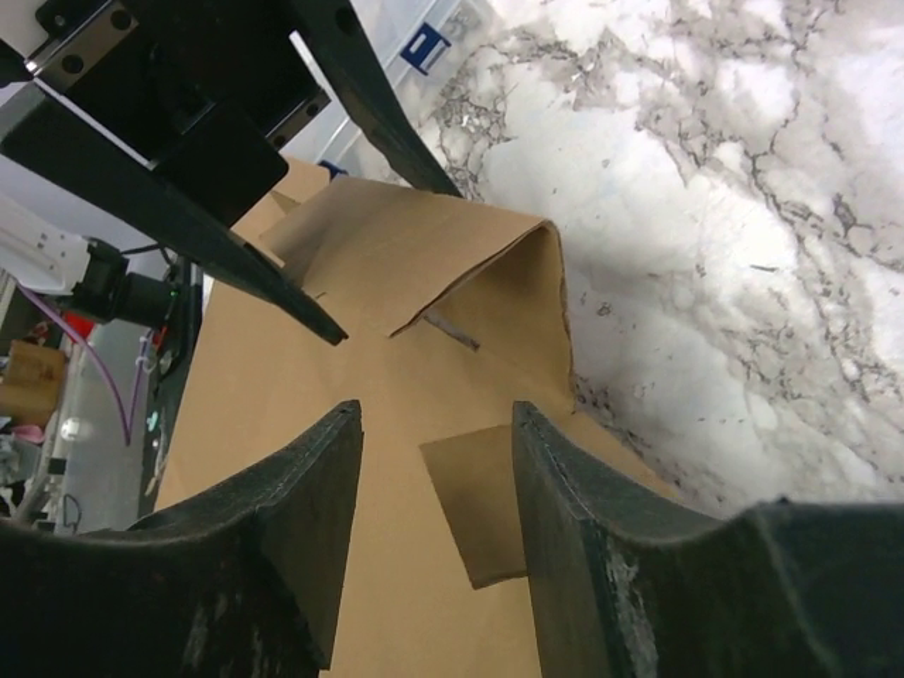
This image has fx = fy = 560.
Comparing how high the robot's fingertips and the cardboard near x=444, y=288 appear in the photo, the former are lower.
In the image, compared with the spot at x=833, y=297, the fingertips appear lower.
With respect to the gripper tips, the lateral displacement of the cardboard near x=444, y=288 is 0.003 metres right.
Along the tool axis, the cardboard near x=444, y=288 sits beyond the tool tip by 0.028 metres.
